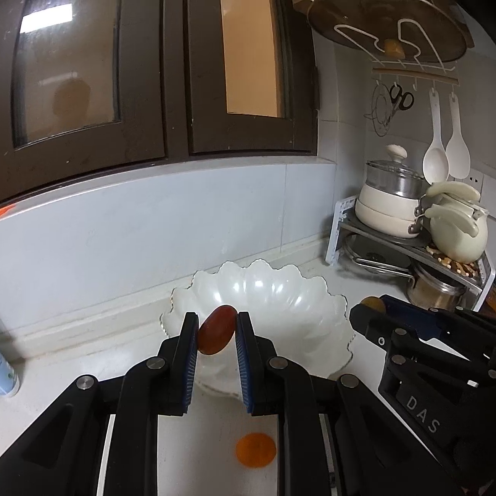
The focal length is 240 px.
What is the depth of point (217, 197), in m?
0.388
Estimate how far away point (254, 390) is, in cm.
6.6
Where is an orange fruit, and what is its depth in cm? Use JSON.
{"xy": [255, 449], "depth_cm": 18.4}
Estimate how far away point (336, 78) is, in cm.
39.3
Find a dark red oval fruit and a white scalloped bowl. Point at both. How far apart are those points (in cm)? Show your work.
Dark red oval fruit: pixel (216, 330), depth ≈ 11.1 cm
White scalloped bowl: pixel (272, 290), depth ≈ 42.7 cm
Gap in the image plane ≈ 10.6 cm
Depth gap = 42.7 - 11.1 = 31.6 cm
Total distance = √(gap in the image plane² + depth gap²) = √(10.6² + 31.6²) = 33.3 cm
